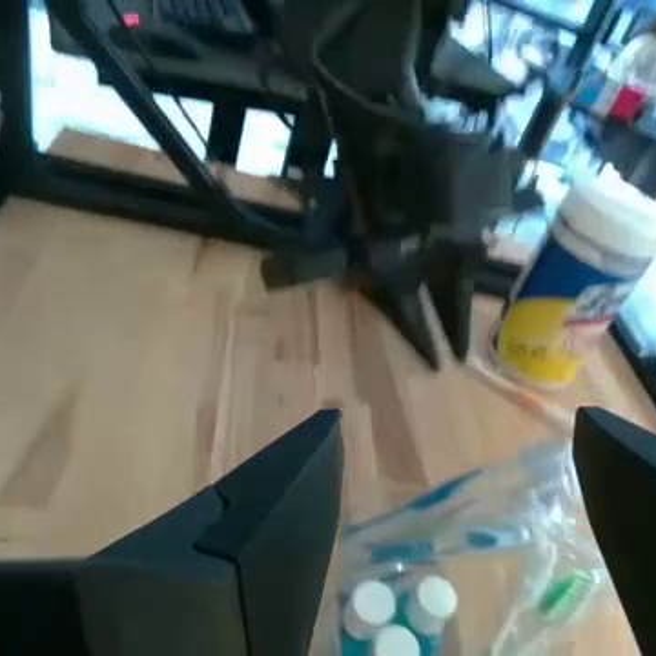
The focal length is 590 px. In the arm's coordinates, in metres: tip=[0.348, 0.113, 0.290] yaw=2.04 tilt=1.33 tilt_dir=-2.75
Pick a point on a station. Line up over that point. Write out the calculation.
Station: pixel (228, 365)
Spot straight below the gripper: below the image
Error right in the image ≈ -0.093 m
Error up in the image ≈ 0.322 m
Image right, in the arm's axes = (cos(yaw), sin(yaw)) = (cos(2.04), sin(2.04)) = (-0.452, 0.892)
Image up, in the arm's axes = (-sin(yaw), cos(yaw)) = (-0.892, -0.452)
Move = error right · image right + error up · image up = -0.093 · (-0.452, 0.892) + 0.322 · (-0.892, -0.452) = (-0.245, -0.229) m
New position = tip + move = (0.348, 0.113) + (-0.245, -0.229) = (0.103, -0.116) m
Length of the move = √((-0.245)² + (-0.229)²) = 0.335 m
Lined up before the move (within 0.02 m)? 0.335 ≥ 0.02, so no
